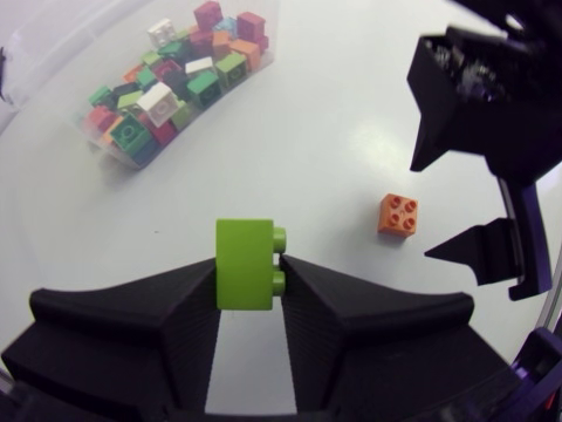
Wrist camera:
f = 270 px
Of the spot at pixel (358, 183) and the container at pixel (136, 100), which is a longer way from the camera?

The spot at pixel (358, 183).

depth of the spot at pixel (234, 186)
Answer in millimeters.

251 mm.

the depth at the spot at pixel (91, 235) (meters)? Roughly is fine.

0.24 m.

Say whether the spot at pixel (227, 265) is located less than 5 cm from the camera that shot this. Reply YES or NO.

NO.

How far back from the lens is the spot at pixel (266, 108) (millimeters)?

278 mm.

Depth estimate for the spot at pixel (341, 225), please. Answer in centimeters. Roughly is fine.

24 cm.

